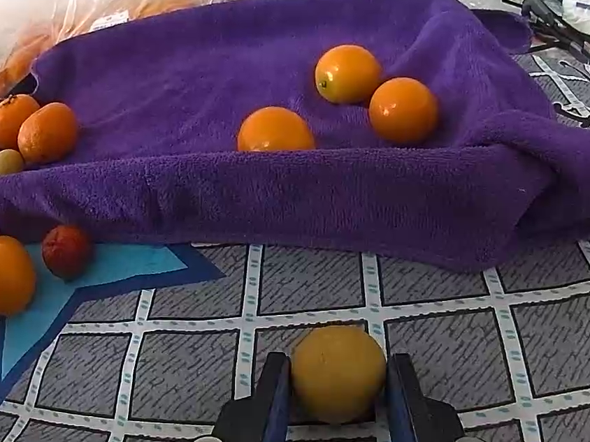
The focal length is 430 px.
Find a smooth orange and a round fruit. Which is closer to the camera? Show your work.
Smooth orange: pixel (273, 126), depth: about 16.4 cm
Round fruit: pixel (335, 362), depth: about 10.5 cm
Depths: 10.5 < 16.4
Closer to the camera: round fruit
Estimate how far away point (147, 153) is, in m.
0.204
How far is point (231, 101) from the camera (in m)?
0.229
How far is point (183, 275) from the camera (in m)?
0.158
